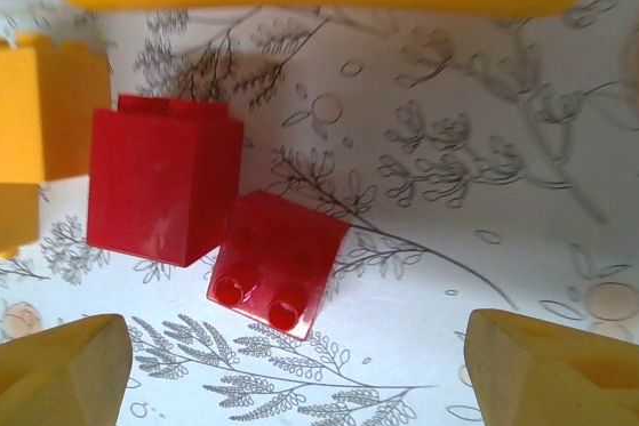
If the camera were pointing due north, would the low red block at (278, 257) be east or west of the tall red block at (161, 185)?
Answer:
East.
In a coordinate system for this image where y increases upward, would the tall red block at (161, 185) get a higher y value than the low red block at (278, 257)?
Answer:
Yes.
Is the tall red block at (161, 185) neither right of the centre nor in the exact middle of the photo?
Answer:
Yes.
